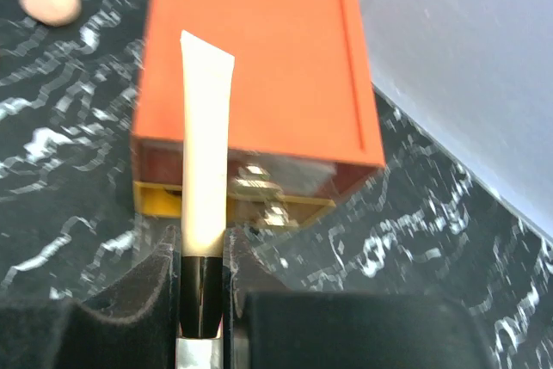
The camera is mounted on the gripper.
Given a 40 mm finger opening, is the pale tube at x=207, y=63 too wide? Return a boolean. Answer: False
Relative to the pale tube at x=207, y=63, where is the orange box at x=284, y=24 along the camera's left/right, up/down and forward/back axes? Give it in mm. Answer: Right by 52 mm / up by 68 mm / forward by 113 mm
